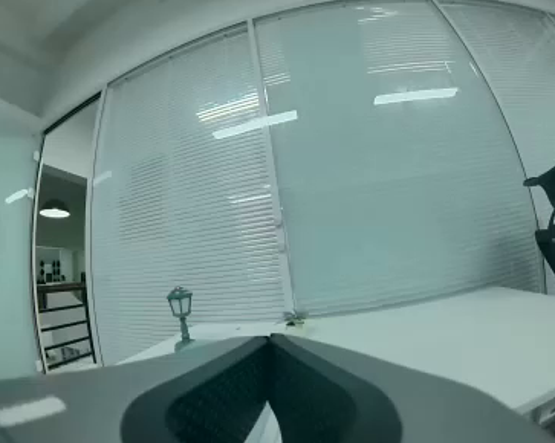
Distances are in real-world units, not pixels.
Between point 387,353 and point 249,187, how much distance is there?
2.411 feet

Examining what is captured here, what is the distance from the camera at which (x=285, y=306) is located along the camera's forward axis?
32.09 inches

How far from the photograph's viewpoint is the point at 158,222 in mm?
994

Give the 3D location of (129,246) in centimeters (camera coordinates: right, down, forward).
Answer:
(-72.8, 12.5, 101.1)

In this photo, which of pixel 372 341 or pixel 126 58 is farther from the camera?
pixel 126 58

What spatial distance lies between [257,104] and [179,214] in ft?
1.986

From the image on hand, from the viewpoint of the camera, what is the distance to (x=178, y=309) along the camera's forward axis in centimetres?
57.7

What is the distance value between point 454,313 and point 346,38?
3.969ft

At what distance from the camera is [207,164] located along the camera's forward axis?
0.983 meters

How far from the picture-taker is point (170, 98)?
1100 mm

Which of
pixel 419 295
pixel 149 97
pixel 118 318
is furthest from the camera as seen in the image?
pixel 149 97

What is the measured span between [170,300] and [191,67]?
121.5 cm

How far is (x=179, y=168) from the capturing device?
1.011m

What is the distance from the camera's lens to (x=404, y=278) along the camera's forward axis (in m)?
0.753

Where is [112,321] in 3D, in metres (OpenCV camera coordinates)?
(-0.845, 0.518, 0.975)

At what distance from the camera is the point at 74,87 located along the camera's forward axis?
1.318 meters

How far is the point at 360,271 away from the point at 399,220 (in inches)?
9.11

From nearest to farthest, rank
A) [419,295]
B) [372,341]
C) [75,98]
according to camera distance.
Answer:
[372,341]
[419,295]
[75,98]

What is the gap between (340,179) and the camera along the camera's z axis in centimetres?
84.4

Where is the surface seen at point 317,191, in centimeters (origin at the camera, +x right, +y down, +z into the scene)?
(14.9, -11.2, 85.7)

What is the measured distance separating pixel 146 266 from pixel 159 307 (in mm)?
202

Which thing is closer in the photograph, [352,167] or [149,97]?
[352,167]

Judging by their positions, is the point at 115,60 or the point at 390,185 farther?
the point at 115,60
